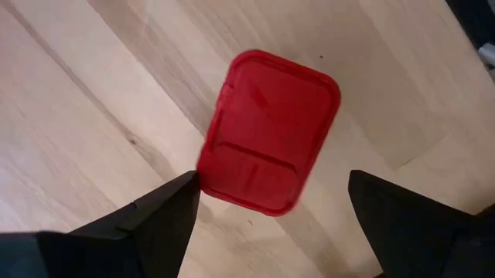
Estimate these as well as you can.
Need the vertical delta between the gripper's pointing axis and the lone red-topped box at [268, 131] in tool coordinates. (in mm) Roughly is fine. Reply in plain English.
Shift 25 mm up to line up.
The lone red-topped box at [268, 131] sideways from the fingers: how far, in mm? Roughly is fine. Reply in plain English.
Just about 2 mm to the left.
